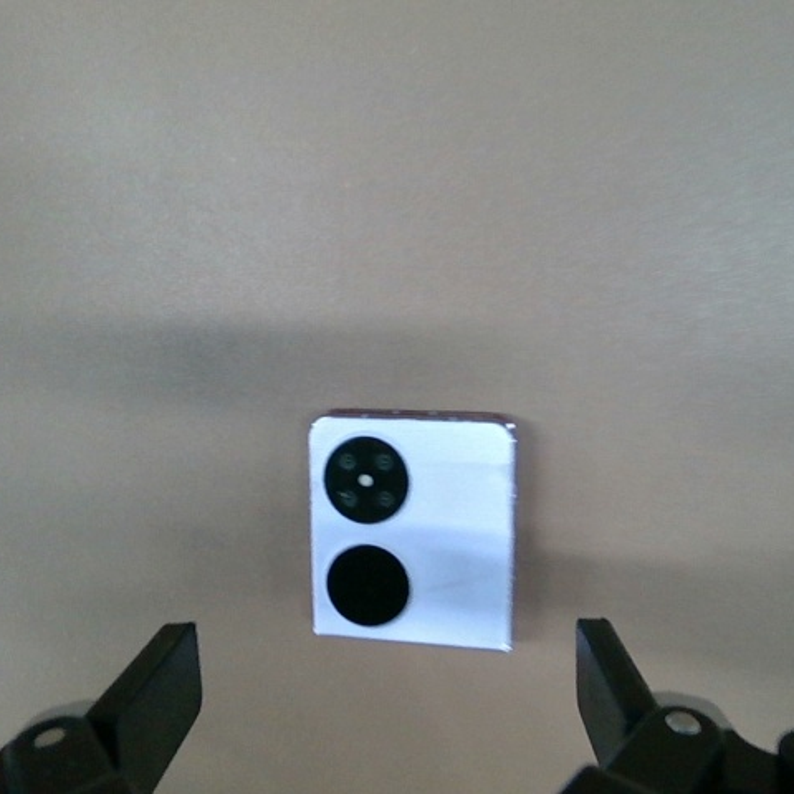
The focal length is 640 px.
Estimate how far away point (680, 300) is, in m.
0.218
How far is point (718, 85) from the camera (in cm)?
20.8
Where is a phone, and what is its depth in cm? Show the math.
Pixel: (416, 533)
Edges: (406, 642), (414, 414)
Span in pixels = sqrt((414 - 406)^2 + (642 - 414)^2) = 228 px
Real span: about 8.4 cm
Depth = focal length * real span / span in pixels = 640 * 8.4 / 228 = 23.6 cm
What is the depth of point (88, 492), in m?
0.269
